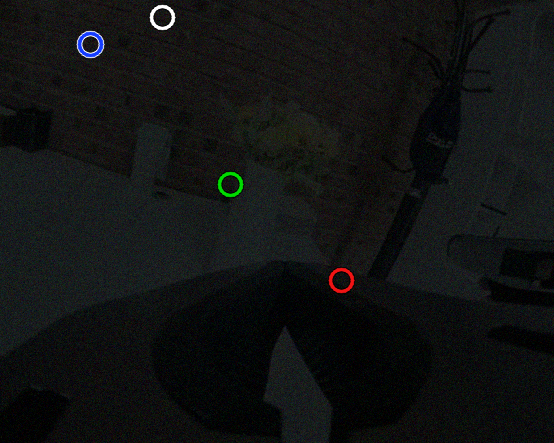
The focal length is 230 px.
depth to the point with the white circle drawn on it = 450mm
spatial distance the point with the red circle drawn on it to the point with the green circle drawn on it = 696mm
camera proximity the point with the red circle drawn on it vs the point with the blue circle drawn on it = the point with the red circle drawn on it
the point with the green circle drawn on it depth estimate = 755mm
